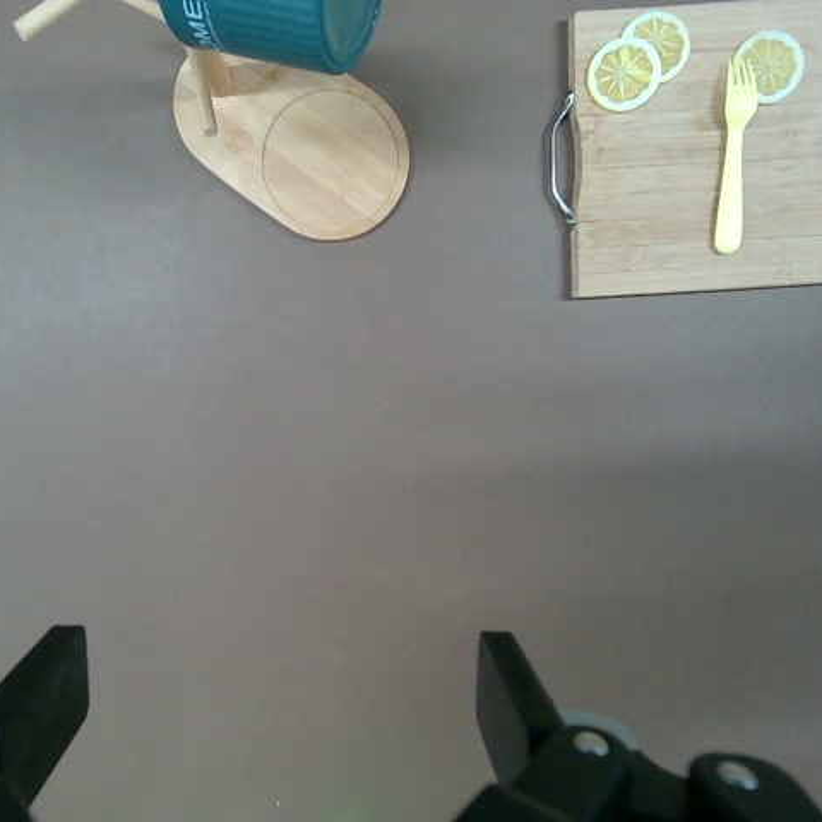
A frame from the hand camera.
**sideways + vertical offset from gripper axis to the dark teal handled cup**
right by 0.6 centimeters, up by 23.6 centimeters

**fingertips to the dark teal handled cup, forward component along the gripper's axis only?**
about 18.2 centimeters

